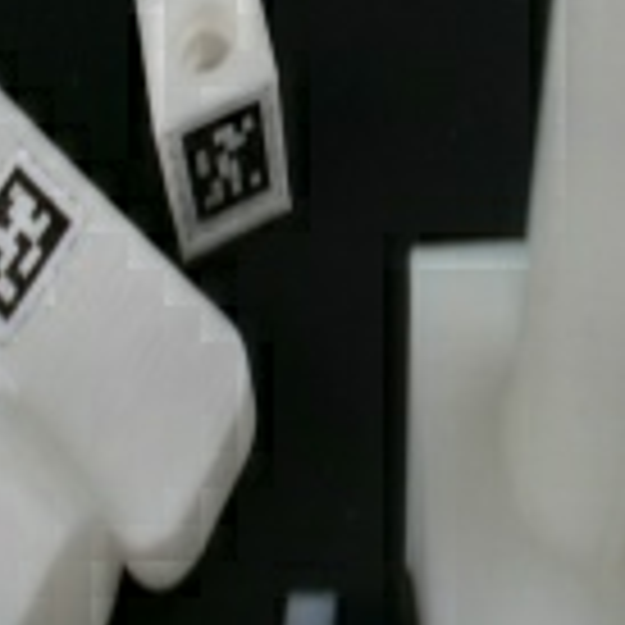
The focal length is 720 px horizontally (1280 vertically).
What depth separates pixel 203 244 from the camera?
197 mm

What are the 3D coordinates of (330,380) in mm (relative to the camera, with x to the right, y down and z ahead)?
(5, 10, 182)

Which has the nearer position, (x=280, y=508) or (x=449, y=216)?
(x=280, y=508)

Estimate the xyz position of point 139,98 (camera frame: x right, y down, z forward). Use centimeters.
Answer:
(-5.1, -3.6, 22.1)

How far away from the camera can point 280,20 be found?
0.23m

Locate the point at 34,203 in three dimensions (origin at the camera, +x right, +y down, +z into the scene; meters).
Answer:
(-0.067, -0.015, 0.183)

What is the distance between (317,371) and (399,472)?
0.03 metres

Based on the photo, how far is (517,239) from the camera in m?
0.19

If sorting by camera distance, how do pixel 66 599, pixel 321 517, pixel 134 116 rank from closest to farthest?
pixel 66 599 → pixel 321 517 → pixel 134 116

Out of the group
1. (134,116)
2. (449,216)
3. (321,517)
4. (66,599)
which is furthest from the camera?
(134,116)

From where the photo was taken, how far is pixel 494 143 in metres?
0.20

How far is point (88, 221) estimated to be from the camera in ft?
0.59

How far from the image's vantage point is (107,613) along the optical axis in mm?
162

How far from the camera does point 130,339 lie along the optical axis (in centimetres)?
16.7

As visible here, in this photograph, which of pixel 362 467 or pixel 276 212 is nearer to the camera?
pixel 362 467

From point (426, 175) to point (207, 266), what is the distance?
62mm

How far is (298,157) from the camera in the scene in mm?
207

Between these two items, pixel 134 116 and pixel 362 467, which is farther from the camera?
pixel 134 116

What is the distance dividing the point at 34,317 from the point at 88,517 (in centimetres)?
3.6

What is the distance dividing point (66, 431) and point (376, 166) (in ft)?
0.29

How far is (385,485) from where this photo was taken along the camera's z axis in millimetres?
171

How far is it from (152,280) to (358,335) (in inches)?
2.00

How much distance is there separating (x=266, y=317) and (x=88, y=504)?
0.05m
